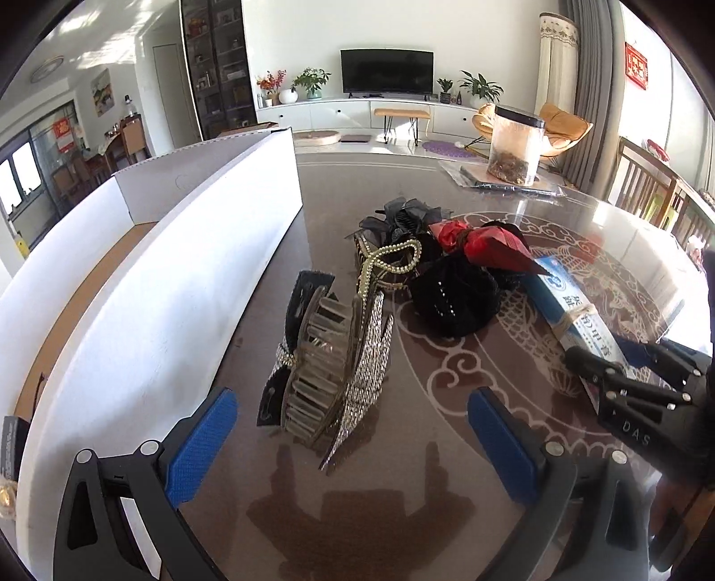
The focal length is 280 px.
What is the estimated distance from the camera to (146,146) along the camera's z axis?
8.410 feet

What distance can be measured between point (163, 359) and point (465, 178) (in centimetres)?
45.0

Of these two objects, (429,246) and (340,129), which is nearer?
(429,246)

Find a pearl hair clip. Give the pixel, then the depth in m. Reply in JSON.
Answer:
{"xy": [389, 259], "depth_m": 0.221}

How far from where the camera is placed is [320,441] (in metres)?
0.150

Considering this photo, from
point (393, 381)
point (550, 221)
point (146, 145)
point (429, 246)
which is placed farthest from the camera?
point (146, 145)

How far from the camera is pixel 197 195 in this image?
0.137 metres

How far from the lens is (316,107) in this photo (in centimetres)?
216.1

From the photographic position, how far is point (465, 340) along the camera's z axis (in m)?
0.191

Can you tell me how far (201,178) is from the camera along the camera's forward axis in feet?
0.952

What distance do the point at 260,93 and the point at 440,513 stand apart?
3.296m

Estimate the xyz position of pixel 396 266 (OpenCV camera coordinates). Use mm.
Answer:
(36, -34, 214)

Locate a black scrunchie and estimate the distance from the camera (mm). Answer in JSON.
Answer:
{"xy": [452, 295], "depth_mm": 184}

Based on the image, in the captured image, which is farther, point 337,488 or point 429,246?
point 429,246

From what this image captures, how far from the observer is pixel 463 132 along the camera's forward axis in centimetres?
206.3

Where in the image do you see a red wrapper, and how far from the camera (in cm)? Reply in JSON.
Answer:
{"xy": [487, 246], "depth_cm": 16.5}

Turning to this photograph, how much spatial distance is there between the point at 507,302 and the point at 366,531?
20.4cm

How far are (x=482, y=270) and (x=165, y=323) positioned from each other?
0.206m

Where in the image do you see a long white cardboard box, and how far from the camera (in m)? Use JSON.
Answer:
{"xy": [179, 291], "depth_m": 0.131}

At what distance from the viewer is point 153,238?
10.8cm

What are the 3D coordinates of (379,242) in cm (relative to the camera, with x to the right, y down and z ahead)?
(2.5, -5.8, 23.2)
